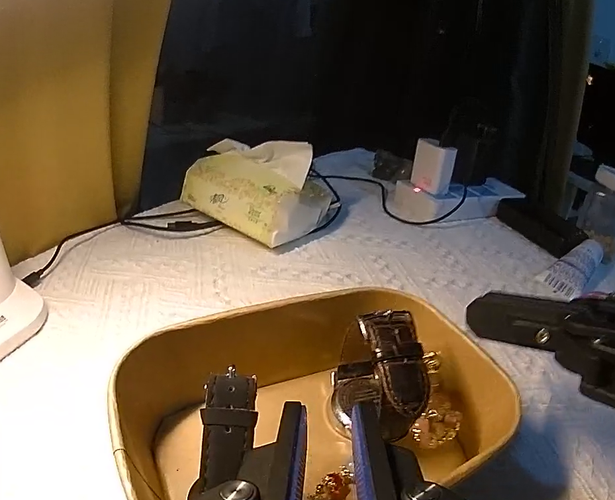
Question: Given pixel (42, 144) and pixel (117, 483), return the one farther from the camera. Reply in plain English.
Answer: Pixel (42, 144) is more distant.

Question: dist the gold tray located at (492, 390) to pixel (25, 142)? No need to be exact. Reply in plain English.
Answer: Best guess: 37 centimeters.

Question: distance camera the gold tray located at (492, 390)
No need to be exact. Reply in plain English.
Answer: The camera is 17 centimeters from the gold tray located at (492, 390).

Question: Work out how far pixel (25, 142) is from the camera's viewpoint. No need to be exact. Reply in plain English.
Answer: I'd estimate 27 centimeters.

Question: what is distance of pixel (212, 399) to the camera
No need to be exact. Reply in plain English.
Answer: Roughly 12 centimeters.

